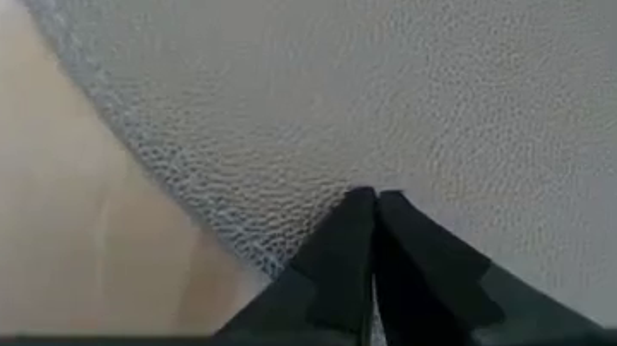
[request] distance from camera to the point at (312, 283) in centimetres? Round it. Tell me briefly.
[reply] Estimated at 7 cm.
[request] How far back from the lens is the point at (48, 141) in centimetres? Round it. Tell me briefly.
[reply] Looks like 9 cm.
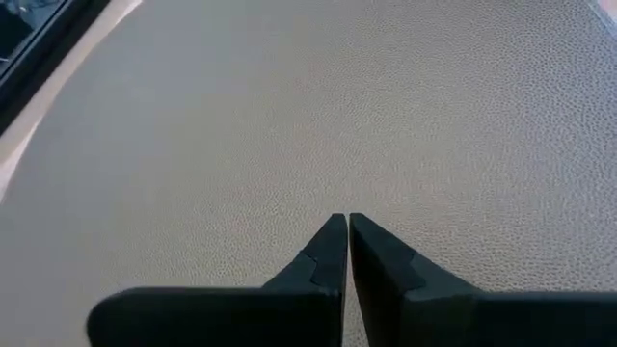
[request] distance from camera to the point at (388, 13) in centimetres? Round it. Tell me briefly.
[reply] Estimated at 18 cm.
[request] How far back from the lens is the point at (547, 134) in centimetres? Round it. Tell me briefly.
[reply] Looks like 12 cm.
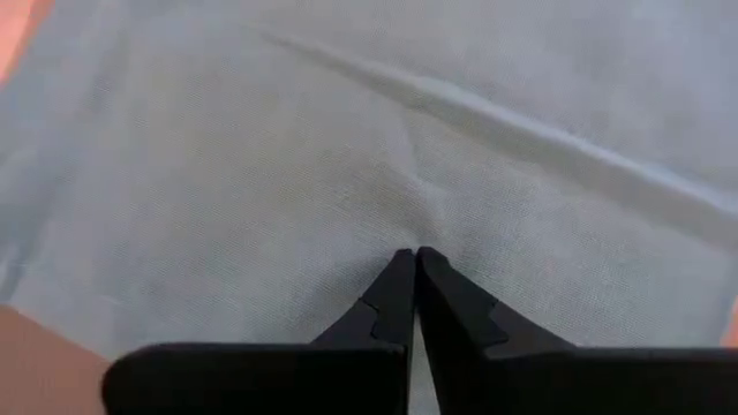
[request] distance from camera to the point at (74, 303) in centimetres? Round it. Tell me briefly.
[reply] Estimated at 12 cm.
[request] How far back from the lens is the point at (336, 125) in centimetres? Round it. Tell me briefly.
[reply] Looks like 12 cm.
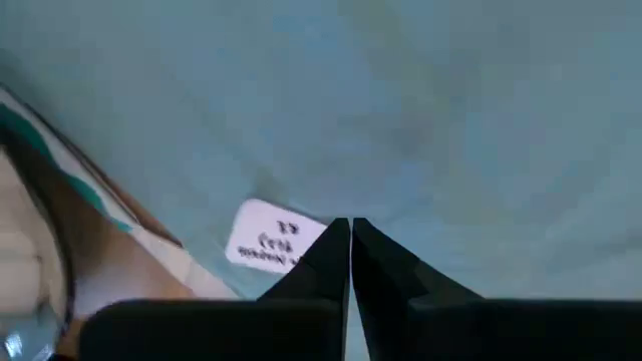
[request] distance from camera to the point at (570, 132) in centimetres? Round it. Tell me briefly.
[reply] Estimated at 11 cm.
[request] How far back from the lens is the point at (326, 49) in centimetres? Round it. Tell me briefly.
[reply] Looks like 11 cm.
